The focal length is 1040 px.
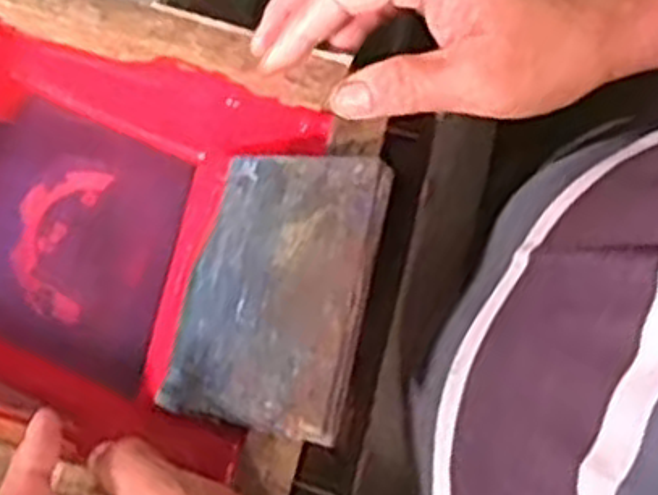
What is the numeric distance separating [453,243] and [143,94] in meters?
0.177

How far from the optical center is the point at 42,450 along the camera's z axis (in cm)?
42.1

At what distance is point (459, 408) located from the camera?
430 mm

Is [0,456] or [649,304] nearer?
[649,304]

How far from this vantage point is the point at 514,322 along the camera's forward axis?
418mm

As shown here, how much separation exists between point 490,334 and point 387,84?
10.9 cm

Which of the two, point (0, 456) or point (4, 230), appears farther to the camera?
point (4, 230)

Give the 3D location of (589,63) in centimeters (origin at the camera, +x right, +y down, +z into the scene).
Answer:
(10.3, -7.4, 42.2)

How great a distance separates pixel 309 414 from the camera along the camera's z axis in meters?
0.439

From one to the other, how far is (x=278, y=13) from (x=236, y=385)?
16.7cm

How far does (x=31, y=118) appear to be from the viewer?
20.20 inches

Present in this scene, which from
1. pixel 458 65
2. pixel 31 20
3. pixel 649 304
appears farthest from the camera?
pixel 31 20

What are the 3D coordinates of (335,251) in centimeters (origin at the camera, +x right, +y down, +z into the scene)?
(0.2, 0.1, 45.7)

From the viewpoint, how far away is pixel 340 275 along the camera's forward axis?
45.1cm

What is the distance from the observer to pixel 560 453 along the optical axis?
37.1cm

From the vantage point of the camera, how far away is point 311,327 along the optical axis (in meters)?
0.451

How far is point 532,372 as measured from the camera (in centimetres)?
39.6

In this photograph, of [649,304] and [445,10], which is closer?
[649,304]

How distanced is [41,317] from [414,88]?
21.4 centimetres

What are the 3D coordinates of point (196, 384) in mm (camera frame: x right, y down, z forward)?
(-61, 62, 474)

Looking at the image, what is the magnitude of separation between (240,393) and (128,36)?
0.578ft

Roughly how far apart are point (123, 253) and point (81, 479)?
0.118 m

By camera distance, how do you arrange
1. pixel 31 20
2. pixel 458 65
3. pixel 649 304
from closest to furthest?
1. pixel 649 304
2. pixel 458 65
3. pixel 31 20
